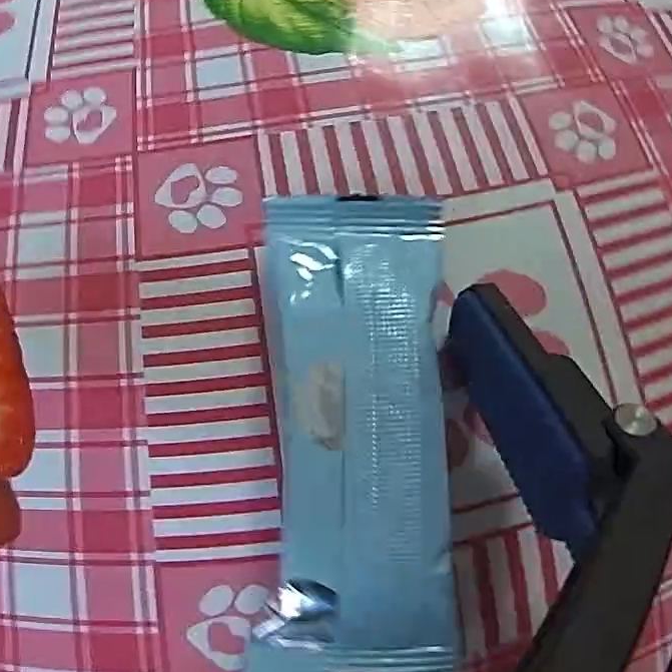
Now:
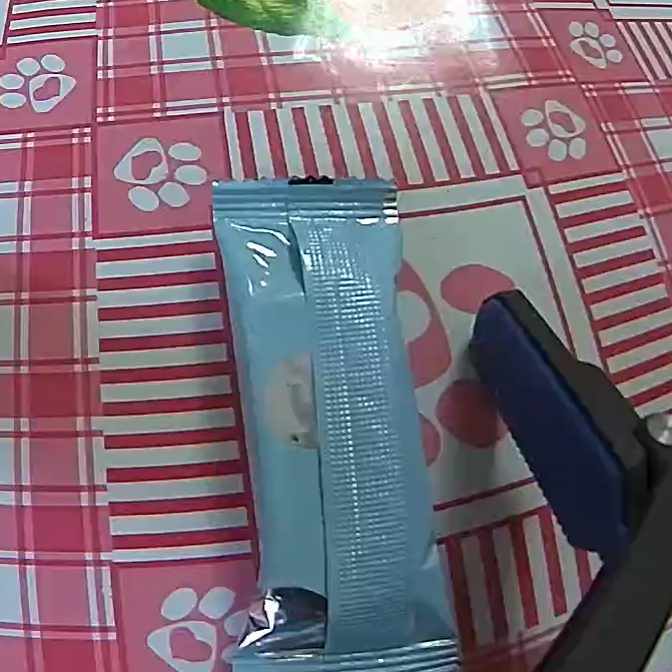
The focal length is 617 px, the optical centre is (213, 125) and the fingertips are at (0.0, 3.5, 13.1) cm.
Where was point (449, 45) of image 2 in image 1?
[476, 52]
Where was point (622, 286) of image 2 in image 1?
[653, 286]
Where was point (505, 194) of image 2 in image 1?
[533, 199]
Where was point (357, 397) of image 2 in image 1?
[385, 405]
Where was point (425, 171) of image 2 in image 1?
[453, 181]
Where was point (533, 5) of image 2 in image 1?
[561, 4]
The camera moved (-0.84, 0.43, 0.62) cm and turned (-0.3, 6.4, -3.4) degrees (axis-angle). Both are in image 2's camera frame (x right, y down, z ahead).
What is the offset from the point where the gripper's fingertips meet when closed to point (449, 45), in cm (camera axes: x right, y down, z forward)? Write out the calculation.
In image 1: (476, 52)
Lens distortion: too large to triangulate
Estimated depth ~ 15.2 cm
Right of the camera ~ 6.2 cm
Down from the camera ~ -2.1 cm
From the fingertips = (right, down, depth) - fingertips = (6.2, -2.1, 15.2) - (0.0, 3.5, 13.1) = (6.2, -5.6, 2.1) cm
Would closing now pinch that exact spot? no
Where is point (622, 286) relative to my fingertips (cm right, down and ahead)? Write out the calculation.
In image 1: (653, 286)
Lens distortion: too large to triangulate
Estimated depth ~ 11.1 cm
Right of the camera ~ 9.0 cm
Down from the camera ~ 3.6 cm
From the fingertips = (right, down, depth) - fingertips = (9.0, 3.6, 11.1) - (0.0, 3.5, 13.1) = (9.0, 0.1, -2.0) cm
Would closing now pinch that exact spot? no
